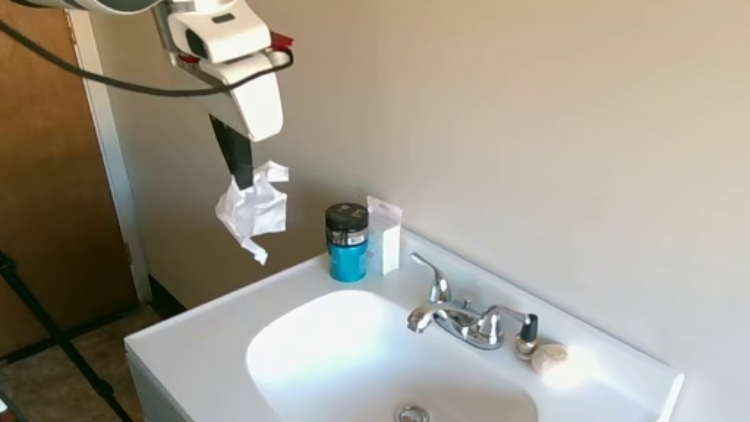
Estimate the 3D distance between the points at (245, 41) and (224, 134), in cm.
14.1
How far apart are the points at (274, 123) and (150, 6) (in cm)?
14.8
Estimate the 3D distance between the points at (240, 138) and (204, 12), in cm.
14.5
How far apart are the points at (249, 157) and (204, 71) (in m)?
0.111
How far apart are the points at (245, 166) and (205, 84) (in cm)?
10.6
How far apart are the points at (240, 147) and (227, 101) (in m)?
0.086
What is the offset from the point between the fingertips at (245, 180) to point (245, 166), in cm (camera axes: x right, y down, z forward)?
0.6, -1.3, -2.2
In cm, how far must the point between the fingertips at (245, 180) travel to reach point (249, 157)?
3.6
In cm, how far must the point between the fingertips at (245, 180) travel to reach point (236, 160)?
4.0
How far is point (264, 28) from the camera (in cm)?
53.9
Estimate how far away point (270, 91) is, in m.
0.558
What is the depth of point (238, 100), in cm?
54.5
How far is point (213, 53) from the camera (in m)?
0.518
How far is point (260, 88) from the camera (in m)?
0.551
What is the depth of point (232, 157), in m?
0.665
